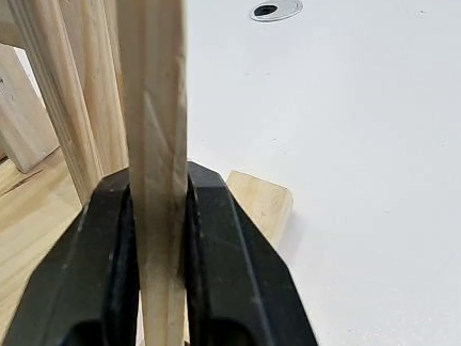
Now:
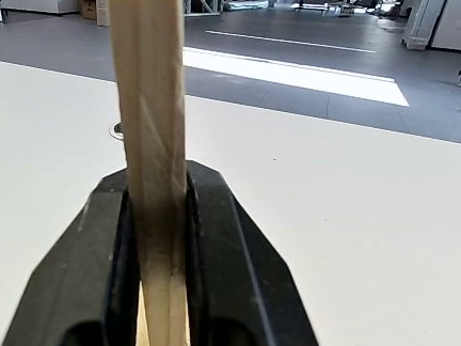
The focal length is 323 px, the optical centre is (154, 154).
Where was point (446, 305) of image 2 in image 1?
out of view
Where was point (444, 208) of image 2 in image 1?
out of view
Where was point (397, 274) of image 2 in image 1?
out of view
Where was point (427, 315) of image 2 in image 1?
out of view
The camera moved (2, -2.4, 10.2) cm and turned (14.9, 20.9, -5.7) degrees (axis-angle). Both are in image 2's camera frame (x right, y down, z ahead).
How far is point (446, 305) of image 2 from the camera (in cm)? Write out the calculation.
Match in image 1: out of view, so can't triangulate
Depth by eye ~ 20.9 cm
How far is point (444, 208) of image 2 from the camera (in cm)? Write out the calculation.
Match in image 1: out of view, so can't triangulate
Depth by eye ~ 29.3 cm
